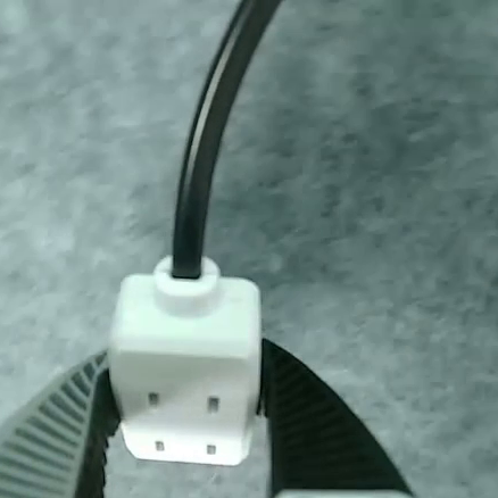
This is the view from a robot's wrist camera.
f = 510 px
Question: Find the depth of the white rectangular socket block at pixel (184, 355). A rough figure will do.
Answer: 4 inches, roughly.

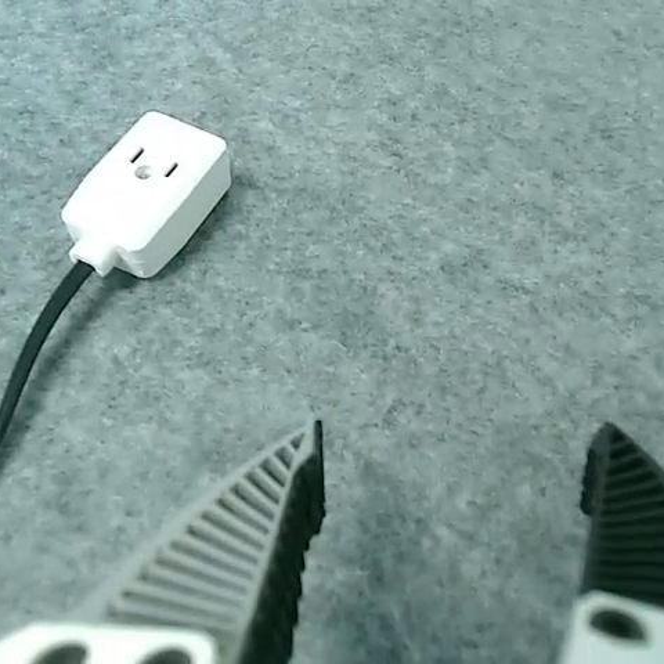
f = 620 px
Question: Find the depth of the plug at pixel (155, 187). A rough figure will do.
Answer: 7 inches, roughly.

